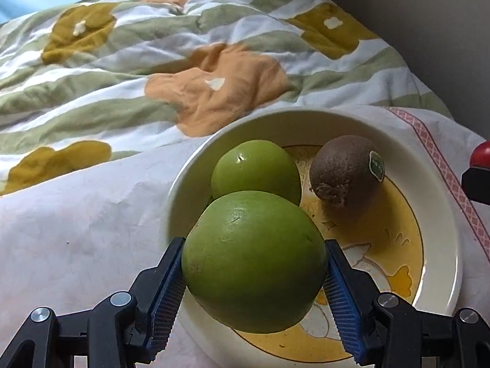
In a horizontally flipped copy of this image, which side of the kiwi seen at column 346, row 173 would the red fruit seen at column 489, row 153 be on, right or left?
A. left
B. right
A
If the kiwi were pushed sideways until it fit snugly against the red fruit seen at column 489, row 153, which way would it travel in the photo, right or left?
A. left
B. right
B
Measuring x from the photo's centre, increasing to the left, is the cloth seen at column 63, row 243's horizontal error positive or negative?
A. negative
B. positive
B
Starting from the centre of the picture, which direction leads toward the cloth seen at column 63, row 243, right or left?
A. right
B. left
B
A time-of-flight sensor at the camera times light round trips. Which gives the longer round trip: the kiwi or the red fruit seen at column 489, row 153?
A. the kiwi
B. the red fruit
A
